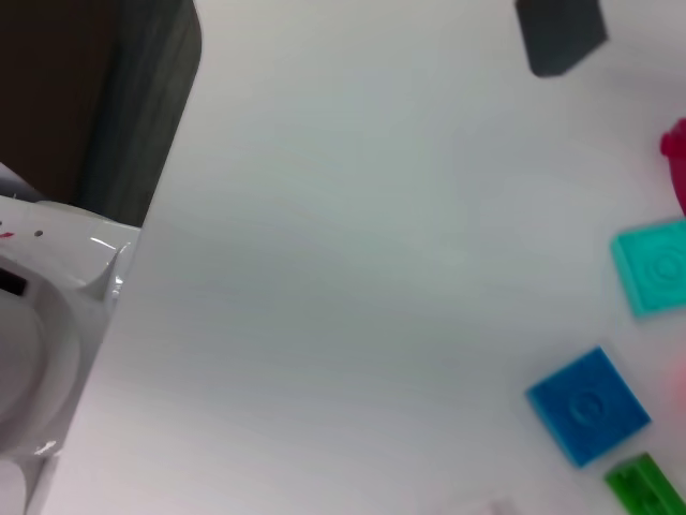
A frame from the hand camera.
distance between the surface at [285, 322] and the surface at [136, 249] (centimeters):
7.1
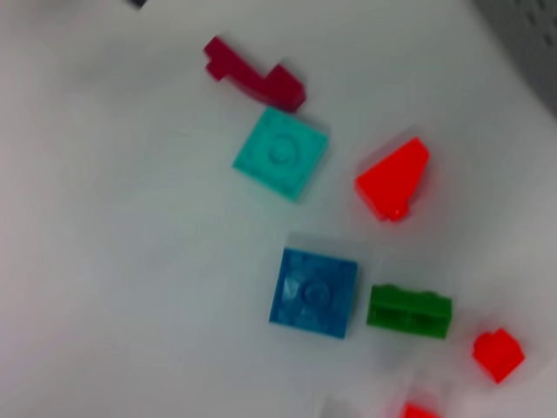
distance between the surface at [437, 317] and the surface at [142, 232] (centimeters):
13.3
